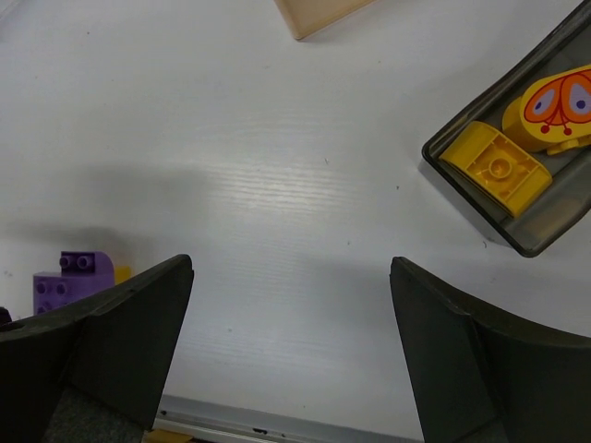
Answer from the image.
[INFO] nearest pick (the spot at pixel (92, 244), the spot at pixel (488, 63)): The spot at pixel (488, 63).
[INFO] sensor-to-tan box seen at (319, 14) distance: 26 cm.
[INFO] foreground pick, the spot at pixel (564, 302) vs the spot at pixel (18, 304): The spot at pixel (564, 302).
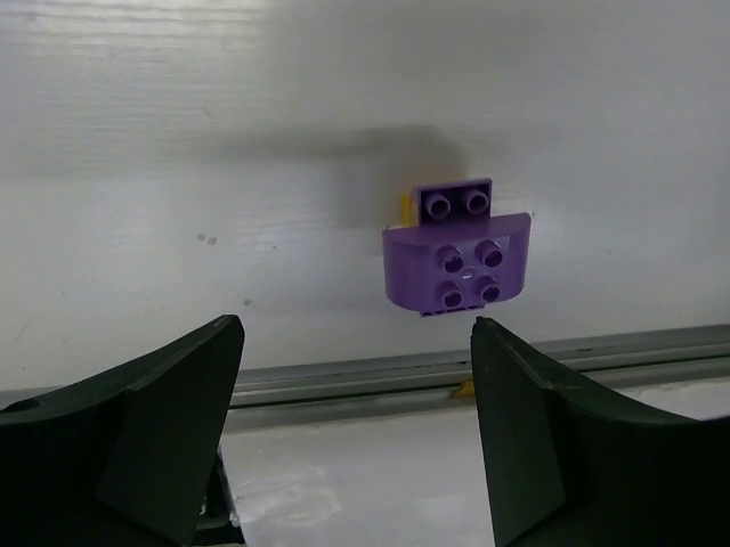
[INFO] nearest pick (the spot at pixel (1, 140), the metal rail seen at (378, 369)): The spot at pixel (1, 140).
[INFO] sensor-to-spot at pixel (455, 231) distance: 18 cm.
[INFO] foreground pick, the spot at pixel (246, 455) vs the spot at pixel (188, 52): The spot at pixel (188, 52).
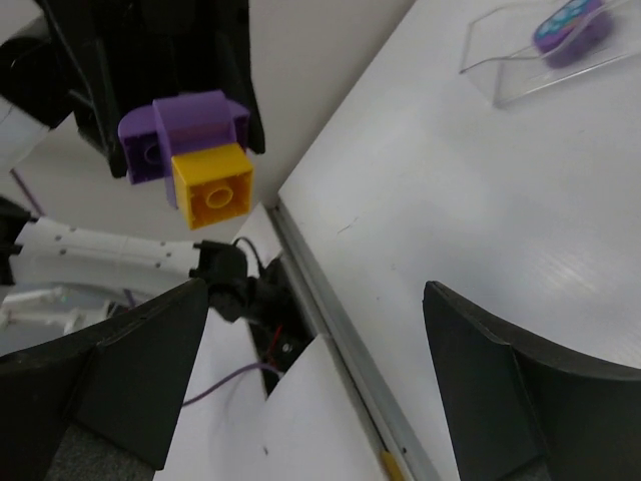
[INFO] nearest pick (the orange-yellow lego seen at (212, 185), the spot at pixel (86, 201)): The orange-yellow lego seen at (212, 185).
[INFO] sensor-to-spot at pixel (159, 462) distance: 11 cm.
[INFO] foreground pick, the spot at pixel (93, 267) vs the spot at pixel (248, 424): The spot at pixel (93, 267).
